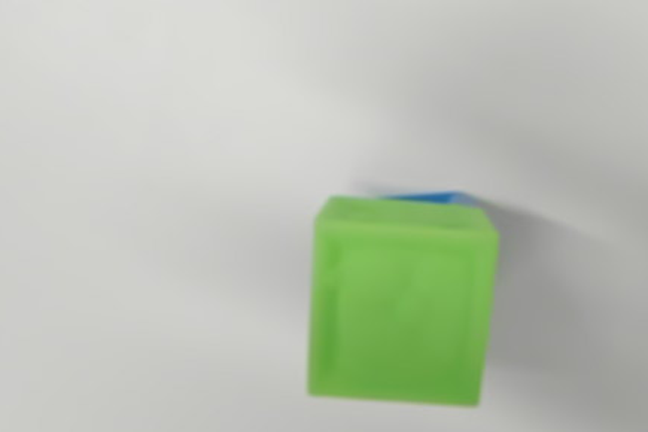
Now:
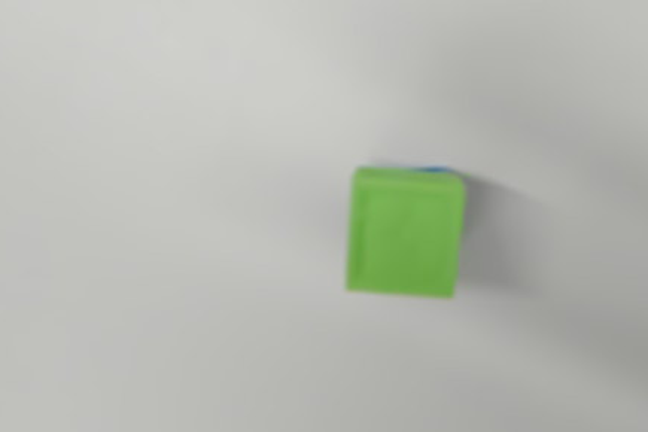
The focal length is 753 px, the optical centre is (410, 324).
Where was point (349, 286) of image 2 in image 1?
[314, 391]
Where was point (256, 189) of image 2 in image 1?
[189, 228]
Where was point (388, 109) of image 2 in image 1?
[374, 112]
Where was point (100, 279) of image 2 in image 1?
out of view
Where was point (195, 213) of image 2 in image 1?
[103, 263]
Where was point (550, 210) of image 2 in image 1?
[607, 252]
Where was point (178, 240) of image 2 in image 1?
[79, 301]
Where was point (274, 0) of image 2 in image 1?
out of view
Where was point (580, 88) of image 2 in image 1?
out of view
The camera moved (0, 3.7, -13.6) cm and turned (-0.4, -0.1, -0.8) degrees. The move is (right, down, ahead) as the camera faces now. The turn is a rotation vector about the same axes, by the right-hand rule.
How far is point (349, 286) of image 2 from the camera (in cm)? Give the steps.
Match in image 1: (314, 391)
Lens distortion: small
Without the rotation = (314, 391) rotated by (0.4, 0.1, 0.8) degrees = (315, 384)
Shift in y = 384 - 286 = 98 px
Pixels from centre = 384 - 324 = 60 px
Depth = (focal length * move down - pixels from centre * move ahead) / shift = (753 * 3.7 - 60 * (-13.6)) / 98 = (2786.1 - (-816)) / 98 = 3602.1 / 98 = 36.8 cm
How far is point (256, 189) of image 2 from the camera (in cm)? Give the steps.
Match in image 1: (189, 228)
Lens distortion: small
Without the rotation = (189, 228) rotated by (0.4, 0.1, 0.8) degrees = (192, 220)
Shift in x = 192 - 256 = -64 px
Pixels from centre = 192 - 410 = -218 px
Depth = (focal length * move right - pixels from centre * move ahead) / shift = (753 * 0 - (-218) * (-13.6)) / (-64) = (0 - 2964.8) / (-64) = -2964.8 / (-64) = 46.3 cm
